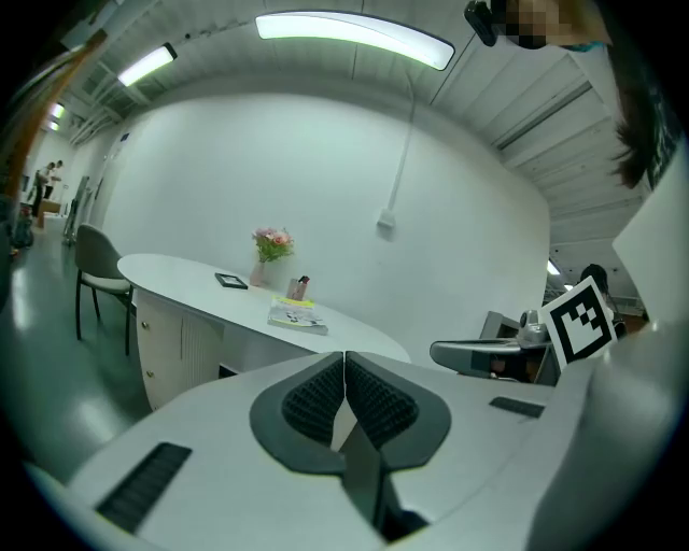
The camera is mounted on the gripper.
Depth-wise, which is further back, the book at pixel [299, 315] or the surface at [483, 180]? The surface at [483, 180].
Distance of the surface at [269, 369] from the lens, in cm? 7.7 cm.
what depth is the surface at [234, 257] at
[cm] 87.9 cm.
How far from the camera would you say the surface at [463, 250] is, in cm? 100.4 cm.
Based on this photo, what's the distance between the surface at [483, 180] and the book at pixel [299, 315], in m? 1.718 m.
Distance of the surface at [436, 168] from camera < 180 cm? Yes.
